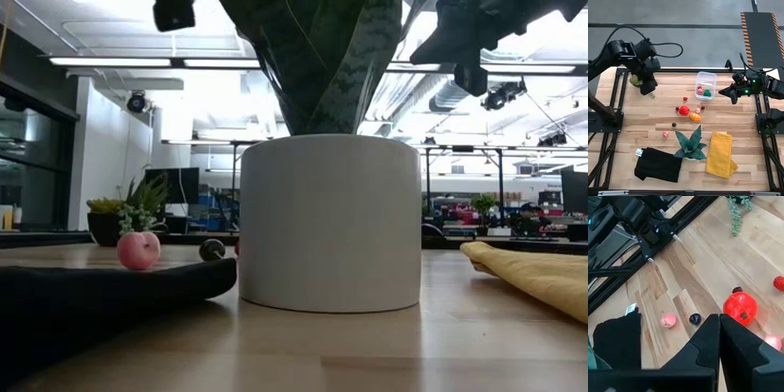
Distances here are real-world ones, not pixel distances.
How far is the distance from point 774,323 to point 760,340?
319mm

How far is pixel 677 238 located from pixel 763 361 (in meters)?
0.658

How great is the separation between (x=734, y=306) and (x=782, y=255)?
15.3 cm

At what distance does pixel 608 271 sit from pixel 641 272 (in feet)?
0.339

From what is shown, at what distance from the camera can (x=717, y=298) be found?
471mm

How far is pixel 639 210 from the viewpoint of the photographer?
1.981ft

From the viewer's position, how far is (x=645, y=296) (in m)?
0.641

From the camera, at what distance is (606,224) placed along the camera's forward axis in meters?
1.046

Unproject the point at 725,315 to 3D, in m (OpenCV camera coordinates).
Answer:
(0.019, 0.010, 0.105)

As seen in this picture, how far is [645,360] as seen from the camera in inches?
20.08

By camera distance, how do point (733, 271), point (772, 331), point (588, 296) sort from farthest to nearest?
point (588, 296) → point (733, 271) → point (772, 331)

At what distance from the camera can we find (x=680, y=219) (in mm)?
709

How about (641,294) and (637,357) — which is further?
(641,294)

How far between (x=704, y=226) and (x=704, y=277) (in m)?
0.195

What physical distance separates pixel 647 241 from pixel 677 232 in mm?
102

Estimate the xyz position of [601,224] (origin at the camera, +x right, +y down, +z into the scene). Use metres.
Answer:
(-0.394, -0.327, 1.039)

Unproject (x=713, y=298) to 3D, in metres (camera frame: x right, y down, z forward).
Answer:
(0.061, 0.008, 0.477)

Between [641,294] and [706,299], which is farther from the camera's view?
[641,294]

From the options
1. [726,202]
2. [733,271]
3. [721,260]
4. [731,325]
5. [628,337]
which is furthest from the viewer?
[726,202]

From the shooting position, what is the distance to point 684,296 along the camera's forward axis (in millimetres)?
538

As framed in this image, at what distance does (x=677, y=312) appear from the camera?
1.716 feet

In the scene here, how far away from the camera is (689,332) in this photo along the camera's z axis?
471mm
